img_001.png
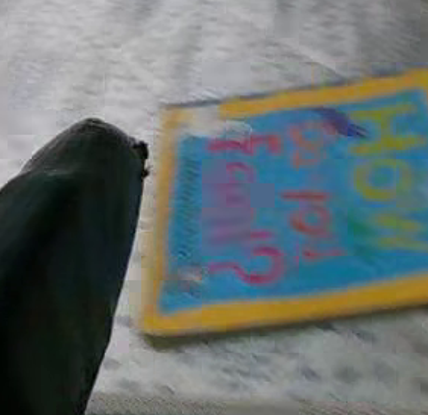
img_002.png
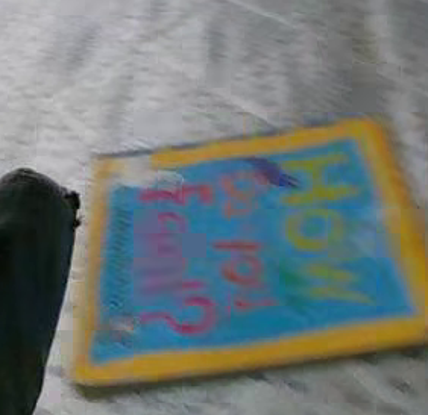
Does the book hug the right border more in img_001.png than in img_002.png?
Yes

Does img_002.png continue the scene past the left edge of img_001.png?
No

